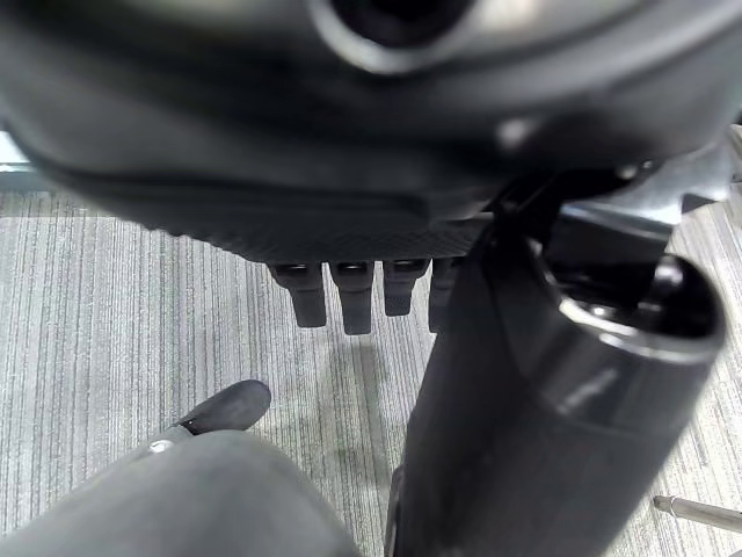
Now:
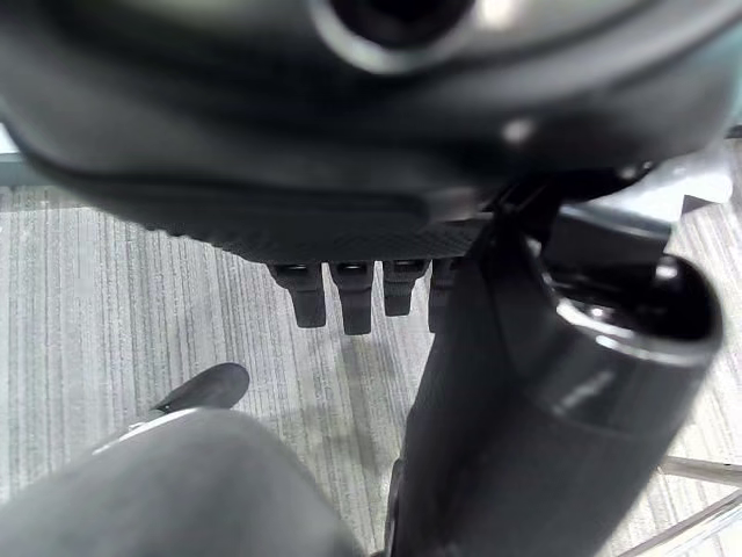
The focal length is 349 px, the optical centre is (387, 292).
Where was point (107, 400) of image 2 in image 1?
[131, 411]
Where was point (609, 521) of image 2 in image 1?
on the gripper
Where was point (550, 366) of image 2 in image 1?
on the gripper
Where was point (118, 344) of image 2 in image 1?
[146, 354]
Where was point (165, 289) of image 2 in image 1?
[195, 302]
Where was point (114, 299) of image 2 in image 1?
[145, 310]
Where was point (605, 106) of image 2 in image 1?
on the gripper
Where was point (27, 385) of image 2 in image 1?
[53, 392]
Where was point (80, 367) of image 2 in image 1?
[107, 376]
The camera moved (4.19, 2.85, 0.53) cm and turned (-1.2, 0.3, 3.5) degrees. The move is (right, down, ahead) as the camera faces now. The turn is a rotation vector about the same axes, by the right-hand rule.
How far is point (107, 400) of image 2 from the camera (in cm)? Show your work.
In image 1: (131, 411)
Lens distortion: small
With the camera's turn undone = (131, 411) rotated by (1.2, -0.3, -3.5) degrees = (138, 419)
Disparity in x = 138 - 107 = 31 px
Pixels from centre = 138 - 387 = -249 px
Depth = (focal length * move right - pixels from centre * move ahead) / disparity = (349 * 4.19 - (-249) * 0.53) / 31 = (1462.31 - (-131.97)) / 31 = 1594.28 / 31 = 51.4 cm
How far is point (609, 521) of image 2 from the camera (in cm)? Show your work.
In image 1: it moves with the camera, so can't triangulate
Depth by eye ≈ 6.0 cm
